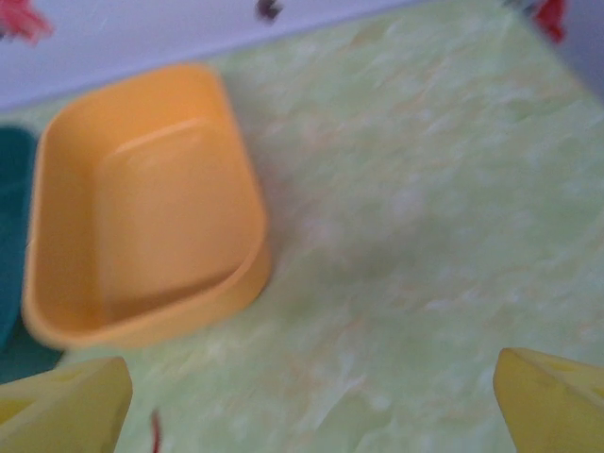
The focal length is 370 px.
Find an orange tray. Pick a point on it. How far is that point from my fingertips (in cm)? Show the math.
Where the fingertips would meet: pixel (311, 371), depth ~ 9.3 cm
Orange tray: pixel (142, 208), depth ~ 33.8 cm
Ahead = object depth - fingertip depth = 33.8 - 9.3 = 24.5 cm
Right of the fingertips ~ -15.2 cm
Down from the fingertips ~ -5.4 cm
Total distance = sqrt(ahead**2 + right**2 + down**2) = sqrt(24.5**2 + (-15.2)**2 + (-5.4)**2) = 29.3 cm
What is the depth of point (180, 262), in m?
0.30
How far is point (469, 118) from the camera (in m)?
0.34
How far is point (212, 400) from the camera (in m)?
0.25
